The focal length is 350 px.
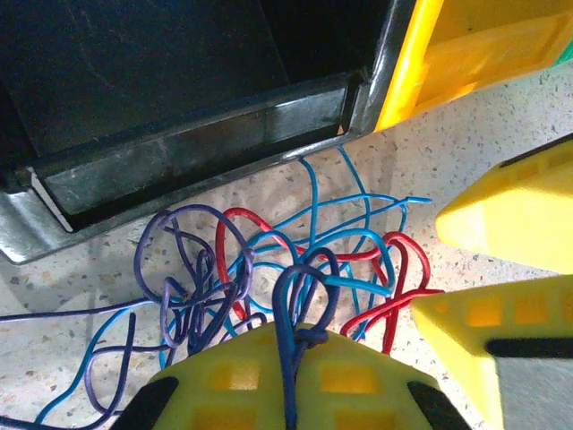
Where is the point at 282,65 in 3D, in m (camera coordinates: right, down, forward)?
(-0.002, -0.063, 0.147)

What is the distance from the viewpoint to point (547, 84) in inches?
8.85

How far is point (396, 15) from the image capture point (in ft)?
0.315

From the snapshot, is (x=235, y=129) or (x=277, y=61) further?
(x=277, y=61)

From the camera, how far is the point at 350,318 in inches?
6.20

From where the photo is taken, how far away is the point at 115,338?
12.0 centimetres

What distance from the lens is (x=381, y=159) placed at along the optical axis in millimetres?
169

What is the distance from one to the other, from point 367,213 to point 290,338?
0.102 m

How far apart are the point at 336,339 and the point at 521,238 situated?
10.2 cm

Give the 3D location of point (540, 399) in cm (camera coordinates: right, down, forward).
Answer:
(6.0, 4.4, 8.2)

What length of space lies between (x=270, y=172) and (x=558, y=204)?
10.6 centimetres

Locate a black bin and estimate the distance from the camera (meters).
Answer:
[180, 81], 0.132 meters

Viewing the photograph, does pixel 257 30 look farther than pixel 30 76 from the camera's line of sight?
Yes

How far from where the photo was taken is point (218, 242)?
0.430 feet

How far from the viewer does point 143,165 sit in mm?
91

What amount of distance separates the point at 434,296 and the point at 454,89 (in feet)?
0.286

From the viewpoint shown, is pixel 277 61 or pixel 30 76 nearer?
pixel 30 76

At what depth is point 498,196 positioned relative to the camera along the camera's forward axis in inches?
5.23
